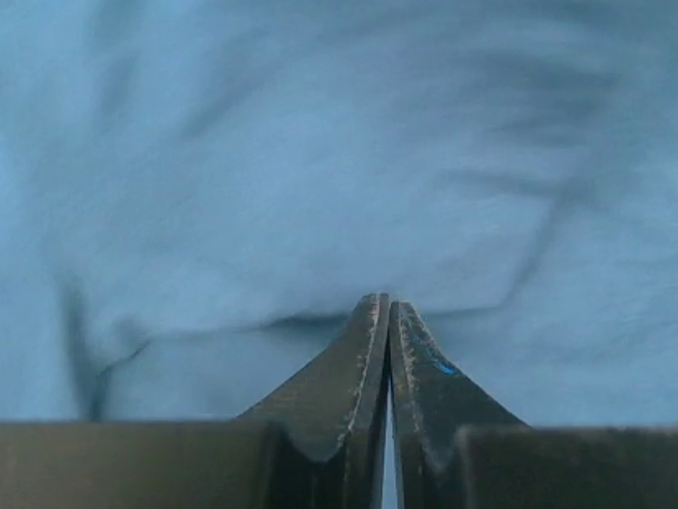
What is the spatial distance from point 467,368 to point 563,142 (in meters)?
0.065

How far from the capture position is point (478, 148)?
0.164m

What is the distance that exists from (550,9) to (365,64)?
0.050 meters

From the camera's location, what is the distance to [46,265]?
0.168 m

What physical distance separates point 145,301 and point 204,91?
5.5cm

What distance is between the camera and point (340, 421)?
0.080m

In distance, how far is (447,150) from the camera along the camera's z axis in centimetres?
16.3

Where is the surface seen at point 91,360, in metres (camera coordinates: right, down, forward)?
(-0.064, 0.027, 0.173)

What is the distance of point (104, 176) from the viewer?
166 mm

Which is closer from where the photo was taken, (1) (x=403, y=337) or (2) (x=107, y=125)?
(1) (x=403, y=337)

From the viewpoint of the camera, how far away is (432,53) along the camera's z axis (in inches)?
6.40

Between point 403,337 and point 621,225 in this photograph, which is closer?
point 403,337

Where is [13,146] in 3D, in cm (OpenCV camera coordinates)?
(-8.2, -2.7, 16.8)

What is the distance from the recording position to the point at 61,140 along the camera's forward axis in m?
0.167

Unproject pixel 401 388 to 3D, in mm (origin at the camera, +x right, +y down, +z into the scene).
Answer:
(9, 19, 92)

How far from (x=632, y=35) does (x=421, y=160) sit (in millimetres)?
66

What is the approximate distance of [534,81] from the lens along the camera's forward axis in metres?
0.163

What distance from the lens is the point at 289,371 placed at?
172 millimetres

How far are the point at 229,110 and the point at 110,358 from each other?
0.071m

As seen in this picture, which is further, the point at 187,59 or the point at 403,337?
the point at 187,59

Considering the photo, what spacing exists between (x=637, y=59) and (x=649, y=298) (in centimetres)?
6.4
